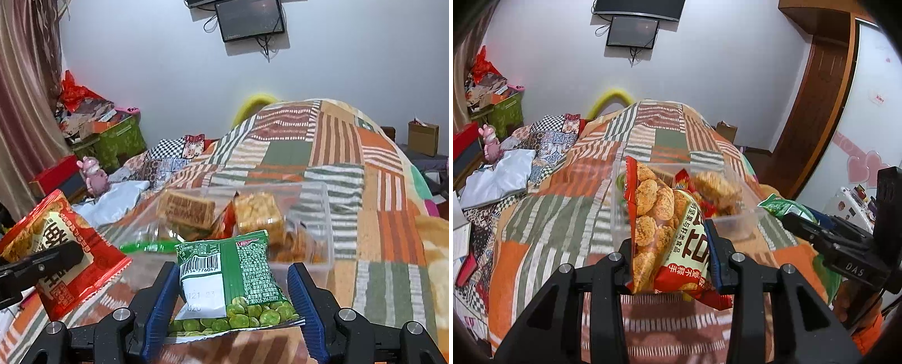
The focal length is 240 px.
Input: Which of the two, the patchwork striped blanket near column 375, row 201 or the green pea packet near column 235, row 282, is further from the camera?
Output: patchwork striped blanket
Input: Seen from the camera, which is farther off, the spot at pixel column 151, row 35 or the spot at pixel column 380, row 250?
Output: spot at pixel column 151, row 35
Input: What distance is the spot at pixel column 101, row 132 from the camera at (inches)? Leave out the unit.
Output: 58.6
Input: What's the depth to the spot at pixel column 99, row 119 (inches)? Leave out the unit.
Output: 67.1
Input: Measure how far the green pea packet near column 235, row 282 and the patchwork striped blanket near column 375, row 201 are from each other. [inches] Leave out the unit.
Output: 15.8
